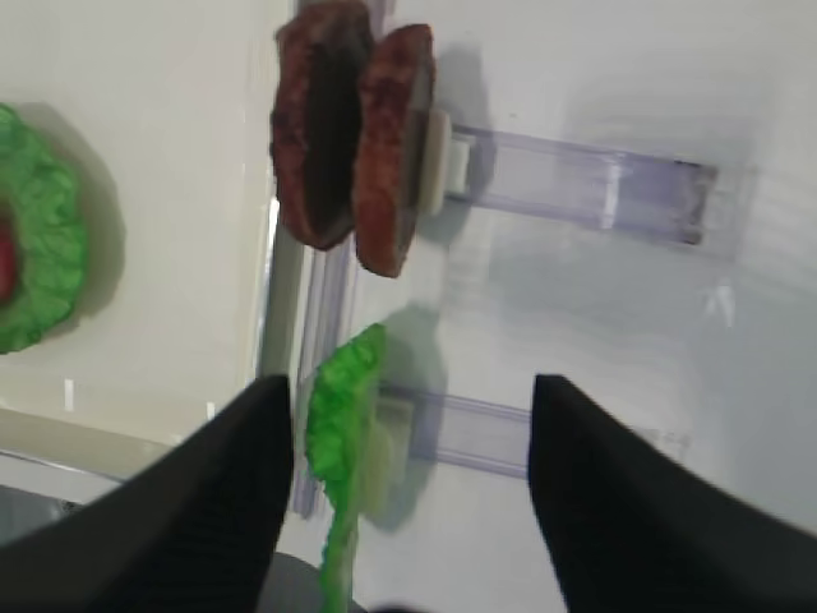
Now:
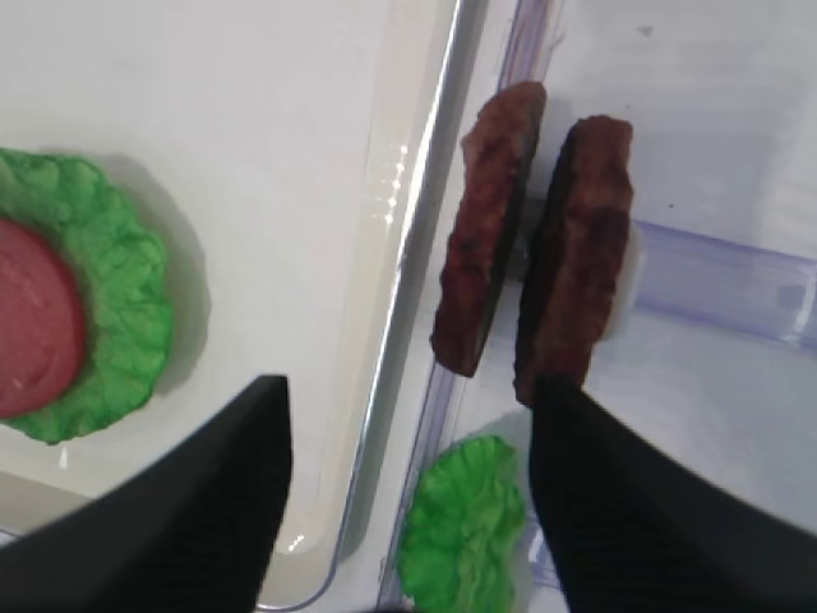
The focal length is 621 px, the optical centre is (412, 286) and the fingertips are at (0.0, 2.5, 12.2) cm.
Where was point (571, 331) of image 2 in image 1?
[372, 182]
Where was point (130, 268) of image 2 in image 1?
[47, 197]
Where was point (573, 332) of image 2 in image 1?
[374, 183]
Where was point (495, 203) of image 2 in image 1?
[297, 79]
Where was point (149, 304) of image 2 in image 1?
[66, 227]
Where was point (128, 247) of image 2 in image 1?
[43, 178]
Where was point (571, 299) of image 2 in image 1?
[368, 156]
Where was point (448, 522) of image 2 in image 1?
[346, 409]
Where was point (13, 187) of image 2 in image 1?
out of view
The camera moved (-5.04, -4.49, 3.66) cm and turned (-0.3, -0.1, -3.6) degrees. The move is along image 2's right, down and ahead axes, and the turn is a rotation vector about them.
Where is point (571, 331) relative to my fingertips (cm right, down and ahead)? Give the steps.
Same point in image 1: (372, 182)
Lens distortion: small
Corrected for the turn = (372, 182) rotated by (0.3, 0.1, 3.6) degrees = (380, 176)
Parallax in x = 380 - 571 = -191 px
Pixels from centre = 380 - 412 = -32 px
Depth = (focal length * move right - pixels from centre * move ahead) / parallax = (621 * (-5.04) - (-32) * 3.66) / (-191) = (-3129.84 - (-117.12)) / (-191) = -3012.72 / (-191) = 15.8 cm
Right of the camera = (x - centre x) * depth / focal length = (571 - 412) * 15.8 / 621 = 4.0 cm
Down from the camera = (y - centre y) * depth / focal length = (331 - 286) * 15.8 / 621 = 1.1 cm
Offset = (right, down, depth) - fingertips = (4.0, 1.1, 15.8) - (0.0, 2.5, 12.2) = (4.0, -1.4, 3.6) cm
Between the fingers? no
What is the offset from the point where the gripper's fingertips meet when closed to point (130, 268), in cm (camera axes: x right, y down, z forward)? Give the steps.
Same point in image 1: (47, 197)
Lens distortion: small
Corrected for the turn = (47, 197) rotated by (0.3, 0.1, 3.6) degrees = (55, 171)
Parallax in y = 171 - 268 = -97 px
Pixels from centre = 171 - 286 = -115 px
Depth = (focal length * move down - pixels from centre * move ahead) / parallax = (621 * (-4.49) - (-115) * 3.66) / (-97) = (-2788.29 - (-420.9)) / (-97) = -2367.39 / (-97) = 24.4 cm
Right of the camera: about -10.9 cm
Down from the camera: about -0.7 cm
Offset = (right, down, depth) - fingertips = (-10.9, -0.7, 24.4) - (0.0, 2.5, 12.2) = (-10.9, -3.2, 12.2) cm
Between the fingers? no
